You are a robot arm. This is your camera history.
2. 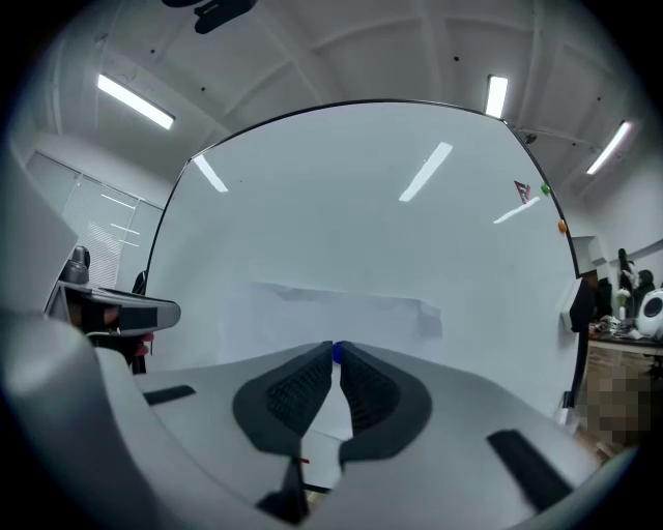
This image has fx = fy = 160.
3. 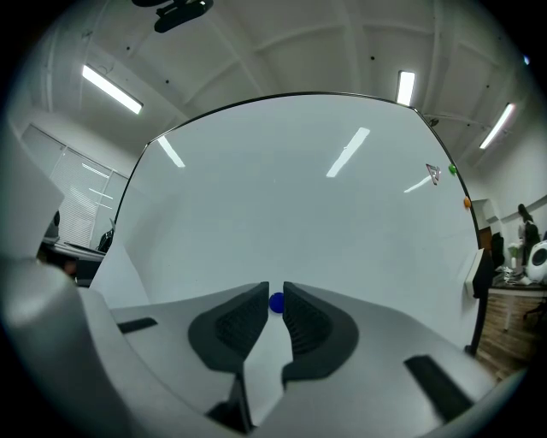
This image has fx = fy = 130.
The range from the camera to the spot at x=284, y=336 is 5.7 inches.
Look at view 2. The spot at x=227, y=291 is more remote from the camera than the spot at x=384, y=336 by 2.6 inches.
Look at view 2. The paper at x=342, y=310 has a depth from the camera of 7.9 inches.
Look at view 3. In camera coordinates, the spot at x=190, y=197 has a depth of 10.2 inches.
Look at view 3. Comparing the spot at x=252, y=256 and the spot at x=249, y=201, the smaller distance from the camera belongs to the spot at x=252, y=256.
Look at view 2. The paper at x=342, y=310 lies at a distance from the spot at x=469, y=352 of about 7.3 inches.
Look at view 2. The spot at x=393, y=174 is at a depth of 9.5 inches.
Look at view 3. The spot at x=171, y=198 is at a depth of 10.8 inches.
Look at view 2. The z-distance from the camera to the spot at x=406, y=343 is 6.8 inches.
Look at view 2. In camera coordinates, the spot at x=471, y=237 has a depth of 7.4 inches.
